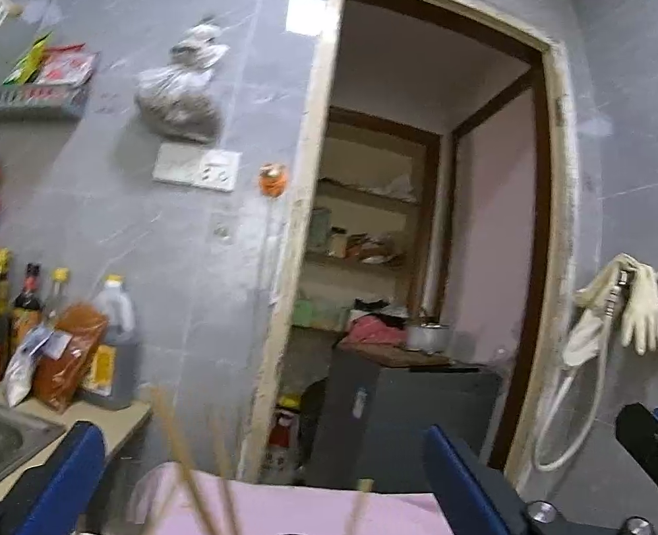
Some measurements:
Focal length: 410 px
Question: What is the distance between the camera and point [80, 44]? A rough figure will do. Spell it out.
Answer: seventy-four centimetres

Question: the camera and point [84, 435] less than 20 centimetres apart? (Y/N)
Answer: Y

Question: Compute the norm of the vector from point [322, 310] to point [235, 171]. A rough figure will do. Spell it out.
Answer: one hundred thirty-nine centimetres

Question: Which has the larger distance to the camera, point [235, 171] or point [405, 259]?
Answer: point [405, 259]

